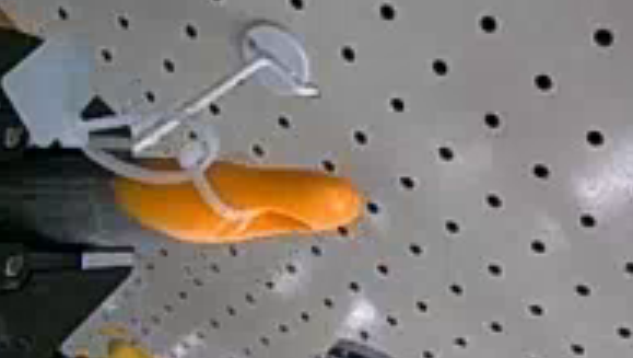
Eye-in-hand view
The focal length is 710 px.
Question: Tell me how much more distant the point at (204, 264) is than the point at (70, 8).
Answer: 8.4 cm more distance.

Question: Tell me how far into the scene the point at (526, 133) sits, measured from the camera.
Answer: The depth is 27.0 cm.

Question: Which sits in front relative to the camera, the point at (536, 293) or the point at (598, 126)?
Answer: The closer one is the point at (598, 126).

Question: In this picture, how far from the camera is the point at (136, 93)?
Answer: The point at (136, 93) sits about 38.6 cm away.

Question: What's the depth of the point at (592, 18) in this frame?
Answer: About 22.9 cm from the camera.

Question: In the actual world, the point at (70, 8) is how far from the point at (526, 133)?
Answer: Straight line: 23.6 cm.

